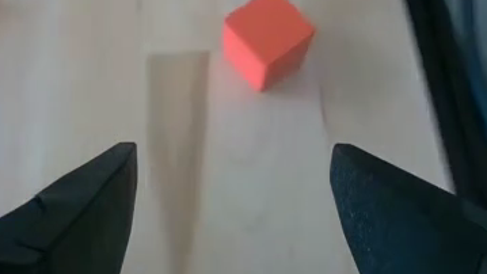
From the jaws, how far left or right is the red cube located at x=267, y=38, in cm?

Right 1.7 cm

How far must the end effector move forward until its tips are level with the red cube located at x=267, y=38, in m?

About 0.086 m

